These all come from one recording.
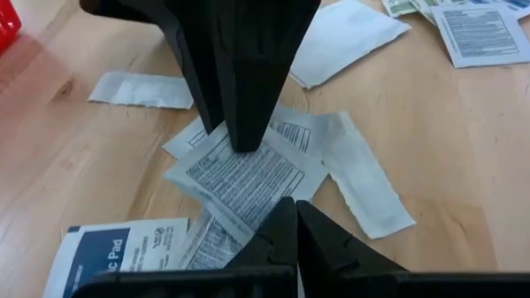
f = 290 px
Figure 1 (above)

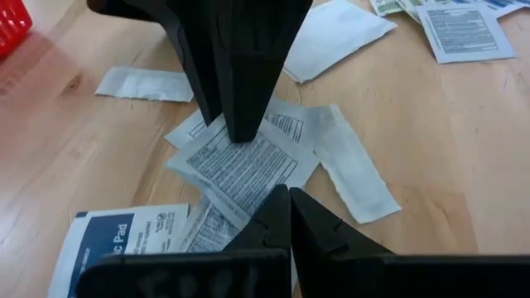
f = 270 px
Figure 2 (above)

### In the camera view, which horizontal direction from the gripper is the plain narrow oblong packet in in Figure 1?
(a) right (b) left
a

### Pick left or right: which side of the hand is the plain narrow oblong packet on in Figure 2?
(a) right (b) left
a

